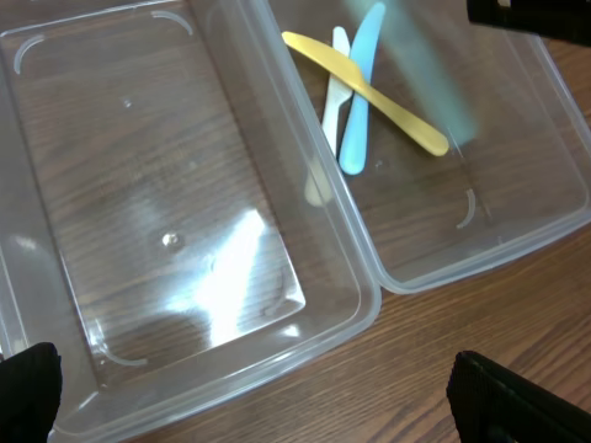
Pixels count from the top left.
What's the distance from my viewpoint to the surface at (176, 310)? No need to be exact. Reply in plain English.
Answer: The surface at (176, 310) appears at a camera distance of 286 millimeters.
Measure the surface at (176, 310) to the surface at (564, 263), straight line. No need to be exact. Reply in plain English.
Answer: In the real scene, the surface at (176, 310) and the surface at (564, 263) are separated by 342 millimeters, point to point.
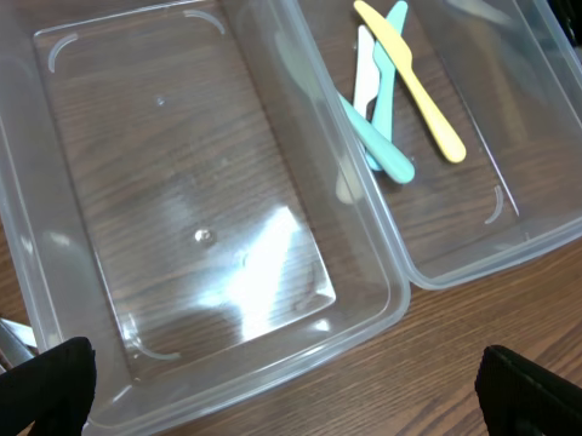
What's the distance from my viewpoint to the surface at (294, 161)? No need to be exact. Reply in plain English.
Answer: The surface at (294, 161) appears at a camera distance of 327 millimeters.
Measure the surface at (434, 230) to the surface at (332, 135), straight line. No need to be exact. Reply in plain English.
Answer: In the real scene, the surface at (434, 230) and the surface at (332, 135) are separated by 147 millimeters, point to point.
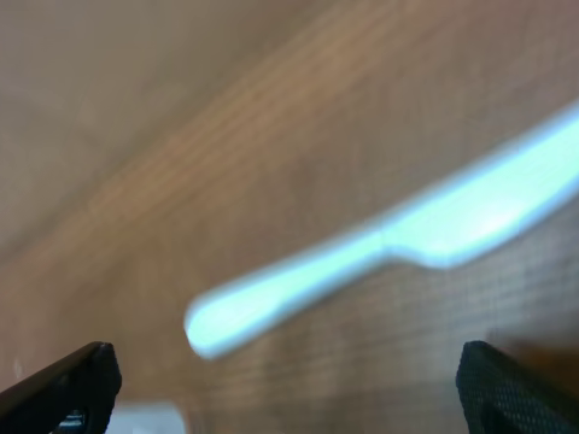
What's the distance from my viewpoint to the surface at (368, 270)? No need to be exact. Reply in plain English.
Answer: The surface at (368, 270) appears at a camera distance of 139 millimeters.
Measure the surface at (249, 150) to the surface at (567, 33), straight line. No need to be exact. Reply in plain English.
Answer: In the real scene, the surface at (249, 150) and the surface at (567, 33) are separated by 128 millimeters, point to point.
